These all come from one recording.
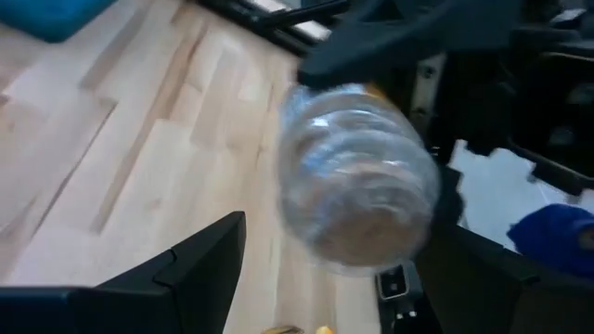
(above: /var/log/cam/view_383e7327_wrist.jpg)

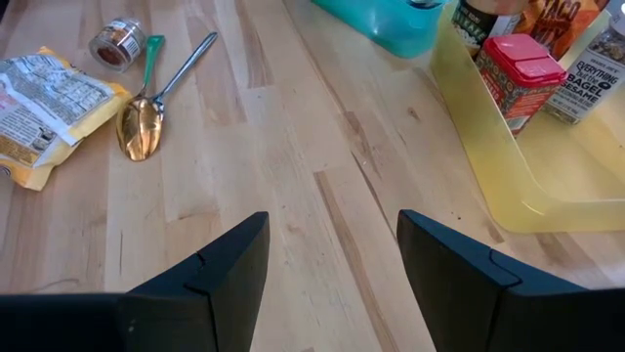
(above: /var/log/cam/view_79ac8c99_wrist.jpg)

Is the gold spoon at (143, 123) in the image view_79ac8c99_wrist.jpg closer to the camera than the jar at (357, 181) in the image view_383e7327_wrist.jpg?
No.
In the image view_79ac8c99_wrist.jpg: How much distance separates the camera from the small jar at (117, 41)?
34.3 cm.
